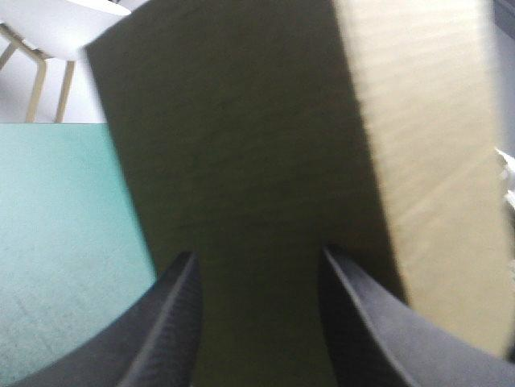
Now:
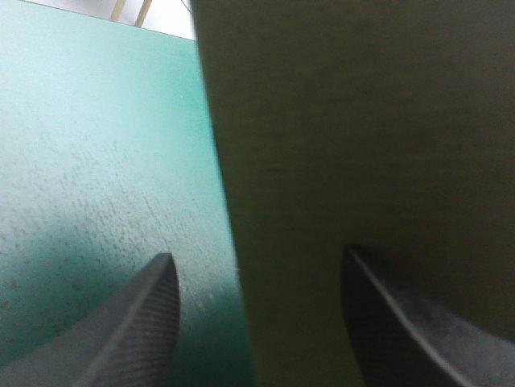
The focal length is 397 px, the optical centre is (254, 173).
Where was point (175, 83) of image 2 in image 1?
[59, 168]
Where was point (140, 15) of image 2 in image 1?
[59, 109]
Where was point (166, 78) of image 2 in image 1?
[47, 166]
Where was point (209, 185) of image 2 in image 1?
[103, 263]
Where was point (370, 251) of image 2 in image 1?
on the gripper
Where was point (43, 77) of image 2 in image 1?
out of view
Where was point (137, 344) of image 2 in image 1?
on the gripper
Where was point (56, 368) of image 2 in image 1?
on the gripper
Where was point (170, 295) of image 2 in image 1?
on the gripper
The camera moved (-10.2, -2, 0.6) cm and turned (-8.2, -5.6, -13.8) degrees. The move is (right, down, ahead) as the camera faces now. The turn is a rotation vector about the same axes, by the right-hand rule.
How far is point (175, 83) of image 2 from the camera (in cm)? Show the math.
Match in image 1: (59, 168)
Lens distortion: small
With the camera's turn undone = (59, 168) rotated by (8.2, 5.6, 13.8) degrees = (115, 71)
Parallax in x = 115 - 175 = -60 px
Pixels from centre = 115 - 254 = -139 px
Depth = (focal length * move right - pixels from centre * move ahead) / parallax = (397 * (-10.2) - (-139) * 0.6) / (-60) = (-4049.4 - (-83.4)) / (-60) = -3966 / (-60) = 66.1 cm
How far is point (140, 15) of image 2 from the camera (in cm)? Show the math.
Match in image 1: (59, 109)
Lens distortion: small
With the camera's turn undone = (59, 109) rotated by (8.2, 5.6, 13.8) degrees = (125, 12)
Parallax in x = 125 - 140 = -15 px
Pixels from centre = 125 - 254 = -129 px
Depth = (focal length * move right - pixels from centre * move ahead) / parallax = (397 * (-10.2) - (-129) * 0.6) / (-15) = (-4049.4 - (-77.4)) / (-15) = -3972 / (-15) = 264.8 cm
